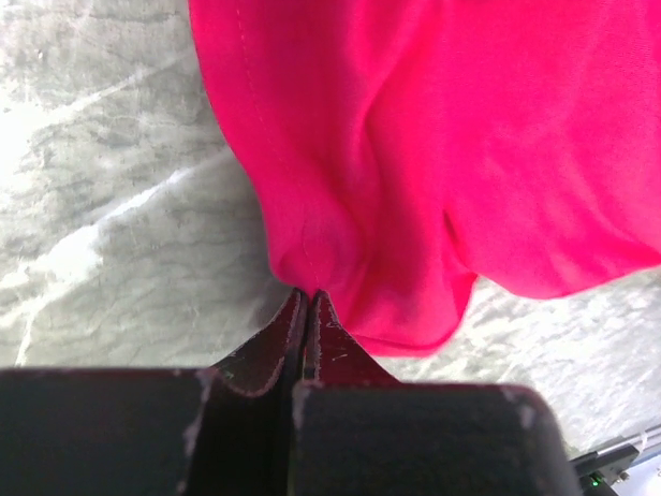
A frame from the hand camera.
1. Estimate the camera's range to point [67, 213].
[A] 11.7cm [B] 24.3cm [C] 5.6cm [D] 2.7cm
[A] 11.7cm
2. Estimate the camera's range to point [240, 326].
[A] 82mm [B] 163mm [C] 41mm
[B] 163mm
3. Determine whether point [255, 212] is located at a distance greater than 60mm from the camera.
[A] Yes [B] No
[A] Yes
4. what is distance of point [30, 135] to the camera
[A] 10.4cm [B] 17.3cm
[A] 10.4cm
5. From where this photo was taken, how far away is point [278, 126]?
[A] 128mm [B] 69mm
[A] 128mm
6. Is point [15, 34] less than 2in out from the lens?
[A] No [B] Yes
[A] No
